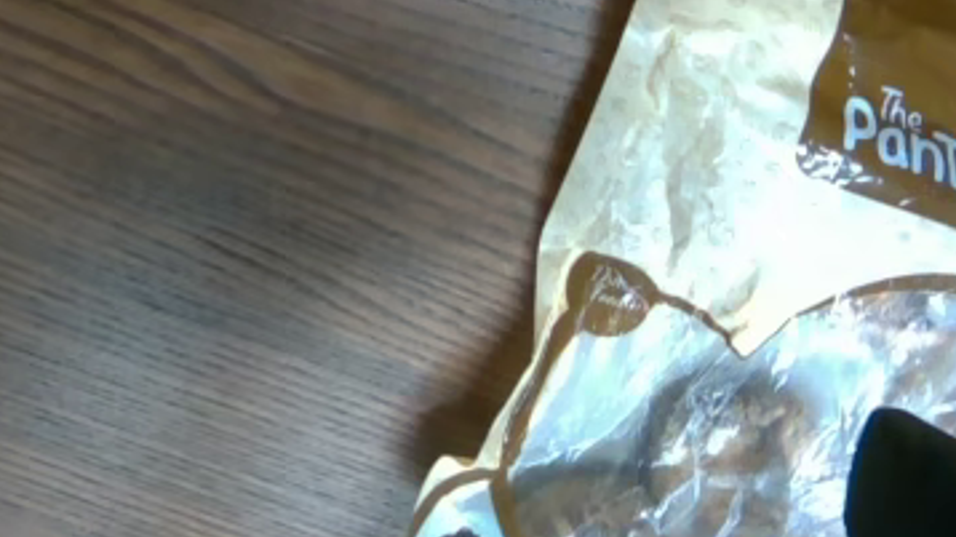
Is more or less of the beige snack pouch near (895, 153) found on the photo's left half than on its right half? Answer: less
Drag the beige snack pouch near (895, 153) horizontally toward the nearest side edge of the frame. Which of its sides is at the front, left or right? Answer: right
